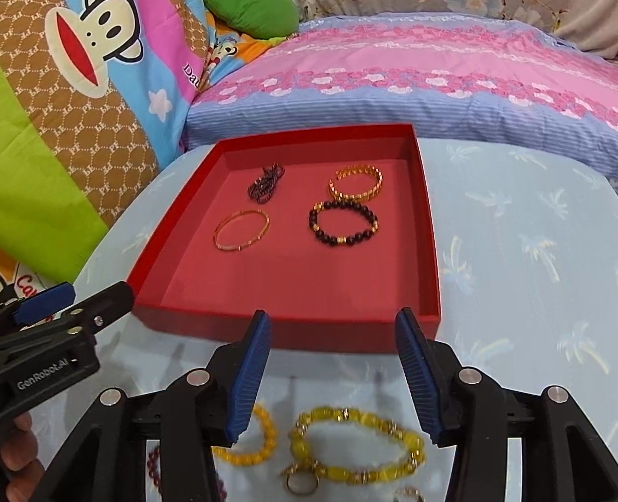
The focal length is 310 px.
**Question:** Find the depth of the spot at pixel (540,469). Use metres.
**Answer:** 0.04 m.

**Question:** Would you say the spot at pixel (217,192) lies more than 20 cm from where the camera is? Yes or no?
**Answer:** Yes.

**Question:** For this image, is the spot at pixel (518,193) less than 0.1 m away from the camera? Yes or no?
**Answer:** No.

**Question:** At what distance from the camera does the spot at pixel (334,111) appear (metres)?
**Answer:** 0.43 m.

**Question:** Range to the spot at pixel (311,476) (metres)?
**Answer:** 0.16 m.

